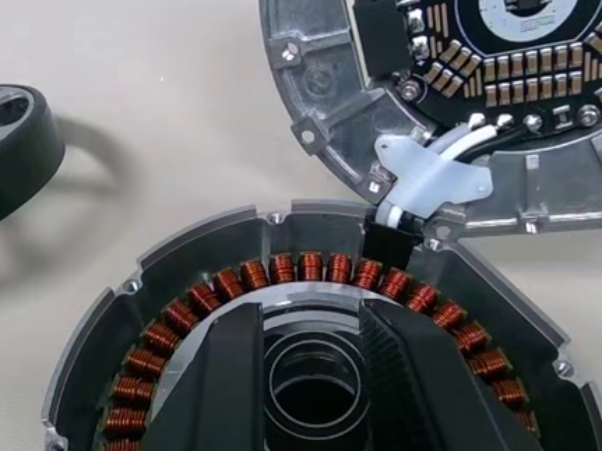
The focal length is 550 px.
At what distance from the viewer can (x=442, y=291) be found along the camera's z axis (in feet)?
0.391

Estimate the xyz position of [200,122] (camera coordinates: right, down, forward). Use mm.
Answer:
(-34, -34, 185)

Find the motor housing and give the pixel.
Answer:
(185, 355)

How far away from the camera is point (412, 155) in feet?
0.370

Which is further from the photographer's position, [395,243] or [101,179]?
[101,179]

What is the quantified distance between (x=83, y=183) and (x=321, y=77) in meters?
0.092

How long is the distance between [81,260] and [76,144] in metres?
0.049

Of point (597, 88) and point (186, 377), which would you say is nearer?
point (186, 377)

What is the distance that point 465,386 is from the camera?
7.1 centimetres

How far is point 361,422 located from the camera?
0.092m

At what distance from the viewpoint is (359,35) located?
0.352ft

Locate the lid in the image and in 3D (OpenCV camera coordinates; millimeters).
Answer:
(475, 50), at (32, -32, 107)

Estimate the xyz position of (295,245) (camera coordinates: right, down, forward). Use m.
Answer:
(-0.001, 0.004, 0.123)

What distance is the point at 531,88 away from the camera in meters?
0.107

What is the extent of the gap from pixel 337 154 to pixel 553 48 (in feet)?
0.141

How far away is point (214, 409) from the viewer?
0.213 ft

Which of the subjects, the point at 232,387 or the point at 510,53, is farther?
the point at 510,53

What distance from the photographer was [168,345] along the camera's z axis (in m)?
0.105

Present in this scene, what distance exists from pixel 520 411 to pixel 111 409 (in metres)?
0.074
